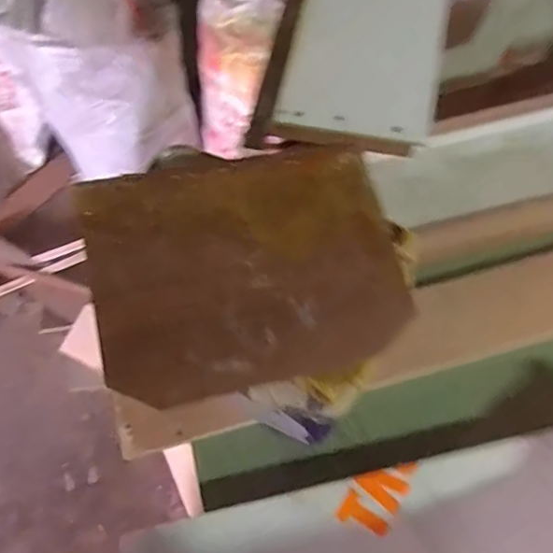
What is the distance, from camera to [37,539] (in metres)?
1.237

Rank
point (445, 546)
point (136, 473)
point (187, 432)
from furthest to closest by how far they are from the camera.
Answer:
1. point (136, 473)
2. point (187, 432)
3. point (445, 546)

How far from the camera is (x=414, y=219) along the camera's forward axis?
1.979 feet

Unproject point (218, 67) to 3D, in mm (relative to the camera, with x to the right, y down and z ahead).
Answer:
(-136, -489, 1267)

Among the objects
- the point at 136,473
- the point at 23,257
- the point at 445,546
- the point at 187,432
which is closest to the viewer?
the point at 445,546

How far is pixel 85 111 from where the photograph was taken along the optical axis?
1152 mm

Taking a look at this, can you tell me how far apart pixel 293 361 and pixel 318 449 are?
0.895ft

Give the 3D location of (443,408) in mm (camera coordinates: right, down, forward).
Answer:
(158, 125, 523)

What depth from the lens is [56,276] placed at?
1495mm

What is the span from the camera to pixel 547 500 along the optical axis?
0.451m

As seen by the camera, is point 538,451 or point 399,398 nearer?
point 538,451

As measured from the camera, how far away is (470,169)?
62.1 centimetres

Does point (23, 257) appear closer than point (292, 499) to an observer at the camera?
No

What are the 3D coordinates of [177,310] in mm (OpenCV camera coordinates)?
(-49, 17, 271)

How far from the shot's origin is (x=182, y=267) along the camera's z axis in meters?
0.277

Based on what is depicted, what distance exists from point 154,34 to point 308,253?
3.291 feet

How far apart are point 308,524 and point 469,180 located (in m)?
0.403

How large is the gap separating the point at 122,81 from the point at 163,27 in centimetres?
14.3

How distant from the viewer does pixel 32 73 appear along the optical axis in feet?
3.790

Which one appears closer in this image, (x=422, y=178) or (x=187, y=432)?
(x=187, y=432)

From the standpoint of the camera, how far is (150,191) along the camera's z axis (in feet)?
0.933

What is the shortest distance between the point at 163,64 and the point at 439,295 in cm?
92.0

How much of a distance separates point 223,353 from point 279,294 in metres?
0.041
